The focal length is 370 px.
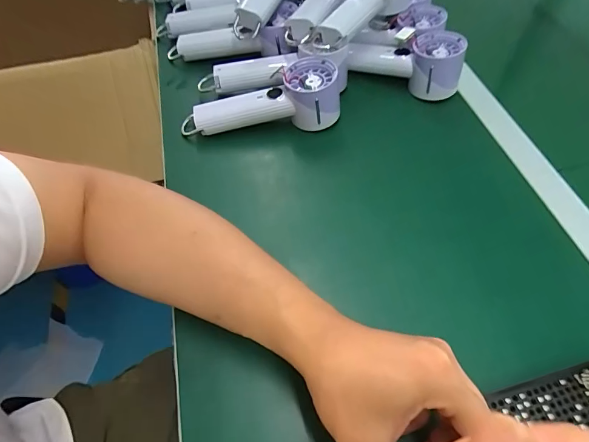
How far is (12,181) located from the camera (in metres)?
0.267

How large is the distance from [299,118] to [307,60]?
0.068 meters

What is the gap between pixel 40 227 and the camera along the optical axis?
280 mm

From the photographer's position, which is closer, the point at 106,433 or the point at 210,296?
the point at 210,296

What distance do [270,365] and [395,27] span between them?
45.5cm

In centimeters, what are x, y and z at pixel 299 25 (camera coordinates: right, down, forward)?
(0.7, -23.8, 45.2)

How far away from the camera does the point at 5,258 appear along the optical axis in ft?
0.833

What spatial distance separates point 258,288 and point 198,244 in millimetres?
58

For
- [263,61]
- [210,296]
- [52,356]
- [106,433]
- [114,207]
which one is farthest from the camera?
[52,356]

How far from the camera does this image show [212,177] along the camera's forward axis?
1.436ft

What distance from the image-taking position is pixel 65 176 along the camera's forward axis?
0.319 meters

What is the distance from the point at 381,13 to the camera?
0.485m

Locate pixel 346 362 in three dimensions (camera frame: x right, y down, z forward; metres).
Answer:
(0.032, 0.086, 0.228)

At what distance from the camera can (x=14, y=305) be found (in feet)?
3.351

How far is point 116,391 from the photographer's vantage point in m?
0.435

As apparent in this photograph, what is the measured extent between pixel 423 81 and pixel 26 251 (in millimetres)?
453

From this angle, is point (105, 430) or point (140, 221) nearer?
point (140, 221)

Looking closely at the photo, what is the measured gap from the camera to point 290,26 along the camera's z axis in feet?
1.497

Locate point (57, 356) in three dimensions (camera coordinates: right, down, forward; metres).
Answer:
(-0.675, 0.386, 1.061)

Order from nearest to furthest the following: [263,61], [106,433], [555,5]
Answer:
[106,433], [263,61], [555,5]

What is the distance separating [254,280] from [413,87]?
35.4 cm

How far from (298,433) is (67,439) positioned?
0.300 meters

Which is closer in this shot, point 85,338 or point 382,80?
point 382,80
